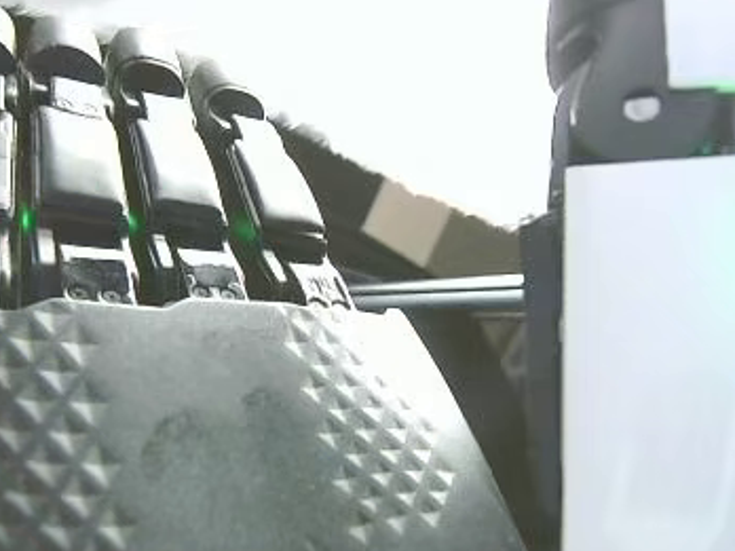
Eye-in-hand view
(1) Please give distance of the spot at (463, 146) from the spot at (89, 7).
a. 11.1 in
b. 6.1 in
c. 20.1 in
Solution: a.
(2) Please give distance of the spot at (345, 36) from the spot at (290, 123).
a. 0.7 in
b. 5.5 in
c. 1.4 in
d. 2.8 in
Solution: d.
(3) Please give distance of the spot at (434, 153) from the spot at (360, 26).
a. 9.4 in
b. 4.4 in
Solution: b.
(4) From the camera, how far is the spot at (383, 140)?
a. 40.7 in
b. 20.7 in
Solution: b.
